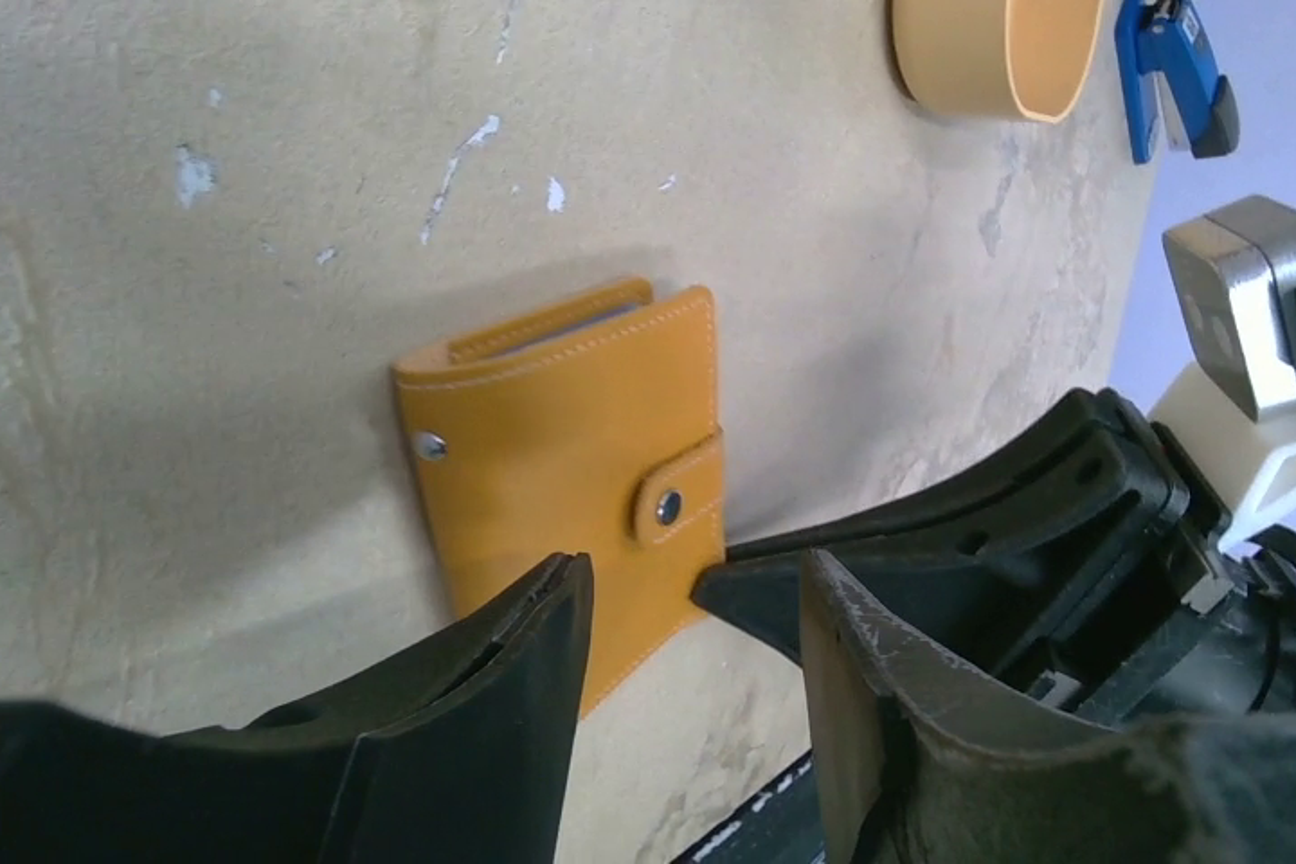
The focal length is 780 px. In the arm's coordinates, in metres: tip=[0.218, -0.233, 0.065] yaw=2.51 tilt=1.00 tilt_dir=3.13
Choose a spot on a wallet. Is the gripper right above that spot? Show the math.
Wallet: at (555, 404)
Spot straight below the gripper: (553, 515)
Offset right in the picture: about 0.000 m
Offset up in the picture: about 0.026 m
Picture right, in the arm's axes = (cos(yaw), sin(yaw)) = (cos(2.51), sin(2.51)) = (-0.807, 0.590)
Picture up, in the arm's axes = (-sin(yaw), cos(yaw)) = (-0.590, -0.807)
Move = offset right * picture right + offset up * picture up = 0.000 * (-0.807, 0.590) + 0.026 * (-0.590, -0.807) = (-0.015, -0.021) m
Target = tip + move = (0.218, -0.233) + (-0.015, -0.021) = (0.203, -0.254) m
Length of the move = sqrt((-0.015)^2 + (-0.021)^2) = 0.026 m
Lined up (within 0.02 m)? 0.026 >= 0.02, so no
